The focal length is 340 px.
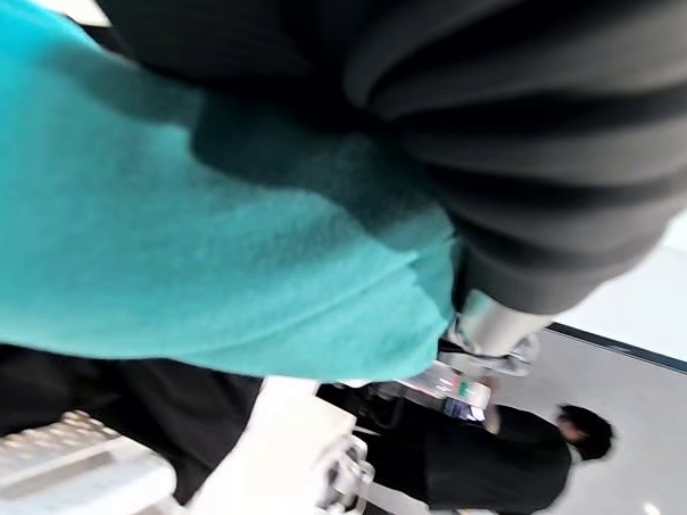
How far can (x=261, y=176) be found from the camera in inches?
3.26

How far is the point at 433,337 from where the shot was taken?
0.10m

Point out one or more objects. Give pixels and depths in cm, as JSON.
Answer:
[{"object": "teal cloth", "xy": [148, 238], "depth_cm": 8.0}]

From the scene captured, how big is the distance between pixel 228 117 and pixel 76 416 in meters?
0.30

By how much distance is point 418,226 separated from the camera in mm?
87

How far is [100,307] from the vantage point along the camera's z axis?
0.08 meters

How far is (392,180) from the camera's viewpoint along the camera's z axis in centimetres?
8.6

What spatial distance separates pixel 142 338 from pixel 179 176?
41mm

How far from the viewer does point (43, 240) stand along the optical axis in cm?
7.8

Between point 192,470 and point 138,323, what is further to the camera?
point 192,470

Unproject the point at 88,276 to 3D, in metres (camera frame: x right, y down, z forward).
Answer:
(-0.059, 0.005, 0.080)

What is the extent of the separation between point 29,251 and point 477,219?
0.321 ft

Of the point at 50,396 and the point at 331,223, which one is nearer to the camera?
the point at 331,223

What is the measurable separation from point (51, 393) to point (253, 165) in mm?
272

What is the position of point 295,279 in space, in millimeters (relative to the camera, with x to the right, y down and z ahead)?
(-12, 5, 84)

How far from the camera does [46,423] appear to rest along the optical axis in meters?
0.25

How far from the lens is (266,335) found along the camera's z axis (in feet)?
0.29
